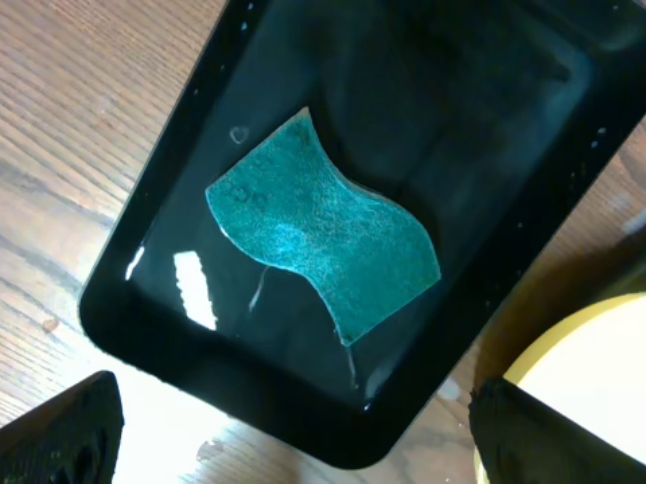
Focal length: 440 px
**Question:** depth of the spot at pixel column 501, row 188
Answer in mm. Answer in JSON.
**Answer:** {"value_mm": 253}

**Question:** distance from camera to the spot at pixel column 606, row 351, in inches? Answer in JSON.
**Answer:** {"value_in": 10.5}

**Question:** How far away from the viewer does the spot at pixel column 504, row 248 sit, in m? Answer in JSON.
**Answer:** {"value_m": 0.257}

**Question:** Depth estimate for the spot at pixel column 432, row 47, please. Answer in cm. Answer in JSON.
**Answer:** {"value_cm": 23.3}

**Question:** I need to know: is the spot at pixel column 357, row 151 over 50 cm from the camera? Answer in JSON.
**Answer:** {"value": false}

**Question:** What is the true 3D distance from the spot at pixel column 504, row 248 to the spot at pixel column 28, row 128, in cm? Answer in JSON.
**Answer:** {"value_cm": 27.5}

